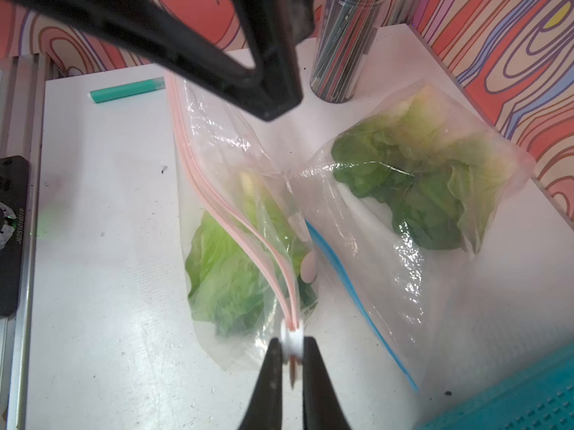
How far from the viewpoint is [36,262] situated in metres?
0.282

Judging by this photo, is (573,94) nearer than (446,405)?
No

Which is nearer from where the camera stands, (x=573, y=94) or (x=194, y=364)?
(x=194, y=364)

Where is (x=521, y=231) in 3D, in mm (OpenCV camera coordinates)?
(342, 22, 347)

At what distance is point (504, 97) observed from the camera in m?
0.426

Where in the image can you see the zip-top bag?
[240, 156]

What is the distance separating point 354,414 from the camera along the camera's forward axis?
0.247 m

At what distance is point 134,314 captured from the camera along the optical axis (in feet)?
0.885

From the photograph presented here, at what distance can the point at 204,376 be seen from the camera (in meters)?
0.252

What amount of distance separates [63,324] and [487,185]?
484 mm

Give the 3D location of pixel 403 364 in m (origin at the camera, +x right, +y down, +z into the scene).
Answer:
(0.130, 0.156, 0.268)

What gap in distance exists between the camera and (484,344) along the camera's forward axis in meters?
0.282

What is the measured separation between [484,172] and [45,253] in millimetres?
513

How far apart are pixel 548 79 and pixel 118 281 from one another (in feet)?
2.183

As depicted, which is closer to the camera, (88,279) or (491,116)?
(88,279)

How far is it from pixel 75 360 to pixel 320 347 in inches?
10.01

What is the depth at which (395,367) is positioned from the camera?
267 mm

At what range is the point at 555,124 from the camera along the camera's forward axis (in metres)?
0.373
